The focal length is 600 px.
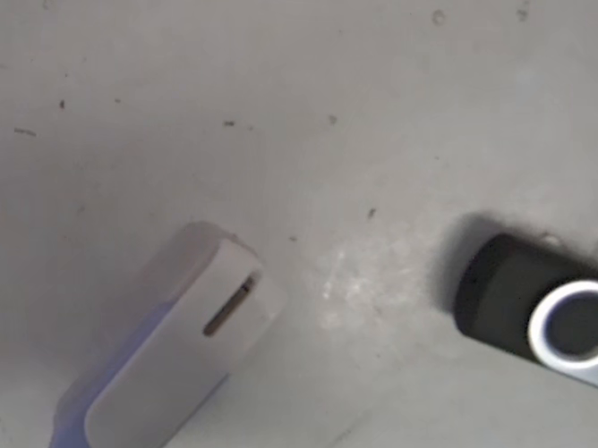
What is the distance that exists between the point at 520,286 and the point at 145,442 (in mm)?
76

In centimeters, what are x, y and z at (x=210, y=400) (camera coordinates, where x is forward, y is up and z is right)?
(12.8, -3.4, -1.9)

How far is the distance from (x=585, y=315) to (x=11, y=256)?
4.09 inches

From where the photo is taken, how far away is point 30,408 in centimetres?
12.1

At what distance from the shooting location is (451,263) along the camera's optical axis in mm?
129

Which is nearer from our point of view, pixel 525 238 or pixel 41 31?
pixel 41 31

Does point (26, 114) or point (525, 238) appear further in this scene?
point (525, 238)

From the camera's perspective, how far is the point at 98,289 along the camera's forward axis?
0.385ft

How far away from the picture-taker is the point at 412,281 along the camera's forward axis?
0.129 m

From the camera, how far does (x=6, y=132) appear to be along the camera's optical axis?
0.106 m

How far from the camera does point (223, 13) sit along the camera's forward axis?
4.28 inches

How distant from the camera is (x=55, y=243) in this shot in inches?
4.45

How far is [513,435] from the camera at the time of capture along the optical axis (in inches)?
5.55

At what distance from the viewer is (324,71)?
0.115m

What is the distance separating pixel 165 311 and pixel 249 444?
0.108 ft

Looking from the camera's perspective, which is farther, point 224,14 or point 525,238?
point 525,238

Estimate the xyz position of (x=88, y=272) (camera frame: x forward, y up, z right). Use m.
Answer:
(0.116, -0.009, -0.042)

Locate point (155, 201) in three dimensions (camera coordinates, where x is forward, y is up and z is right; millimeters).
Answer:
(115, 4, -28)

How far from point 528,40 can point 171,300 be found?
7.7cm
